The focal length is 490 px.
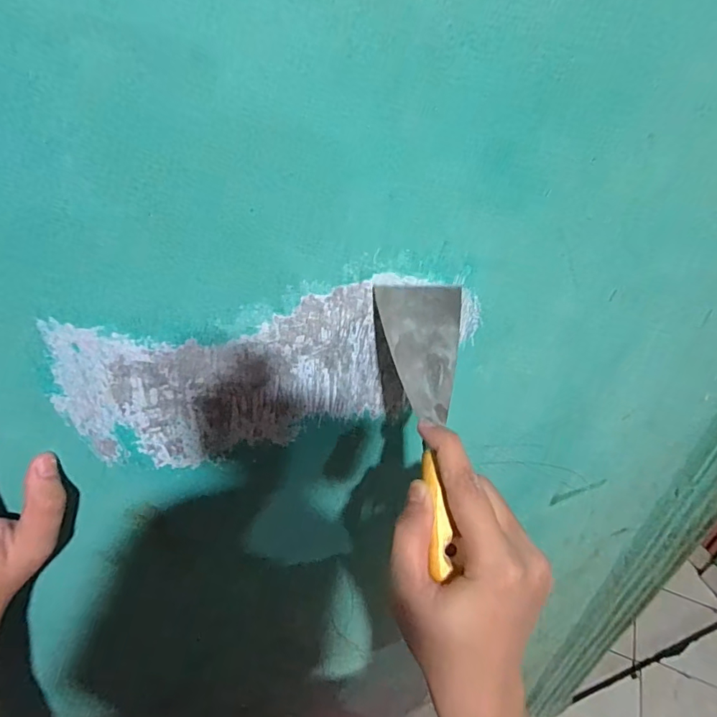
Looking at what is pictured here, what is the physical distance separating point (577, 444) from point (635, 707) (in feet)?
4.293

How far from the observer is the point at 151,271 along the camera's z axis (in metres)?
0.222

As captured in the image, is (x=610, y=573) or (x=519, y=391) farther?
(x=610, y=573)

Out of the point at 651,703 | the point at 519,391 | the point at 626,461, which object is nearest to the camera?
the point at 519,391

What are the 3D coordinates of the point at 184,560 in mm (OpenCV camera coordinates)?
(-130, 151, 364)

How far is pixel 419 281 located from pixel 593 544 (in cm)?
57.2

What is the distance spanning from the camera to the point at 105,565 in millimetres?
331

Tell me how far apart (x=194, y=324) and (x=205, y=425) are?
0.073 m

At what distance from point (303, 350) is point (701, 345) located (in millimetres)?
389

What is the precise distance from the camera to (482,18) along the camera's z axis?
21.2 cm

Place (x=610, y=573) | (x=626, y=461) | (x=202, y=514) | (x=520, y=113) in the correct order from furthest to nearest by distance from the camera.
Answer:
(x=610, y=573)
(x=626, y=461)
(x=202, y=514)
(x=520, y=113)

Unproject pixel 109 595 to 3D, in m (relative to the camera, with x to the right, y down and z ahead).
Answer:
(-0.180, 0.171, 0.351)

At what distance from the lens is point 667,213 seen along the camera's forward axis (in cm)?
32.8

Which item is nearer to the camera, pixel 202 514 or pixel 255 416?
pixel 255 416

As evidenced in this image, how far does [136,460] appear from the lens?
0.286 metres

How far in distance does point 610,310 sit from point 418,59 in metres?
0.247

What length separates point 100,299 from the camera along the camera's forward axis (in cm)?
22.0

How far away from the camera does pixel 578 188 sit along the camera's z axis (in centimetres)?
28.6

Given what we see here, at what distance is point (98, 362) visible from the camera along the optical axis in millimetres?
240

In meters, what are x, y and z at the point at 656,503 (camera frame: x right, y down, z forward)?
(0.392, 0.191, 0.641)

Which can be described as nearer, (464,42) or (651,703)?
(464,42)

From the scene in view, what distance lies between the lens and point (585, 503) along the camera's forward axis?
22.74 inches

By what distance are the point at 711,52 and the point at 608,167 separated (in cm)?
7.3
